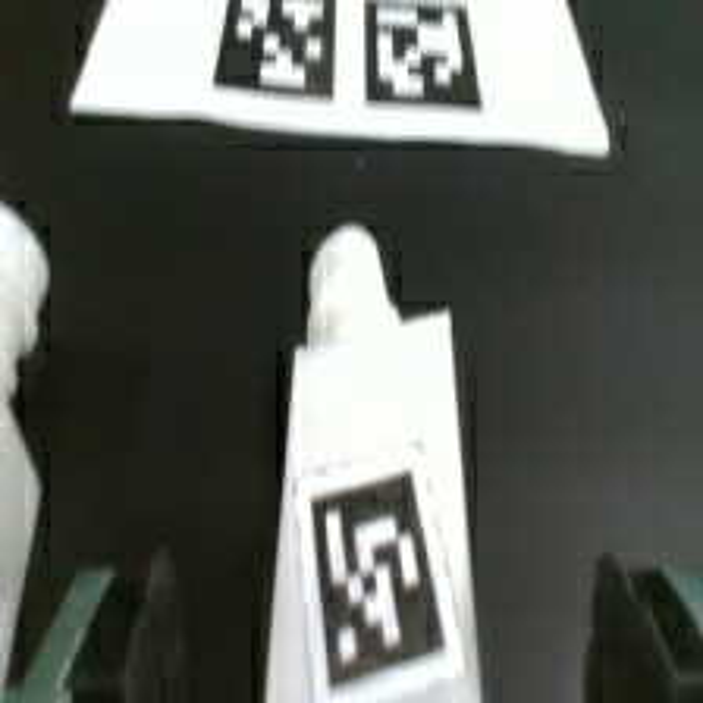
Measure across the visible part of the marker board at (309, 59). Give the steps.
Actual span ≈ 21.2 cm
Edge pixels: (93, 44), (588, 79)
Span in pixels = √((588 − 93)² + (79 − 44)²) = 496 px
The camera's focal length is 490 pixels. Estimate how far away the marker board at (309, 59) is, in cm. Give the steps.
Depth = focal length × actual span ÷ span in pixels = 490 × 21.2 ÷ 496 = 20.9 cm
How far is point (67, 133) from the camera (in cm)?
18.6
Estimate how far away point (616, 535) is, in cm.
13.3
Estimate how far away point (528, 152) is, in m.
0.197
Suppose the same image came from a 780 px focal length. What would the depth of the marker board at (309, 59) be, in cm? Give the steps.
Depth = focal length × actual span ÷ span in pixels = 780 × 21.2 ÷ 496 = 33.3 cm
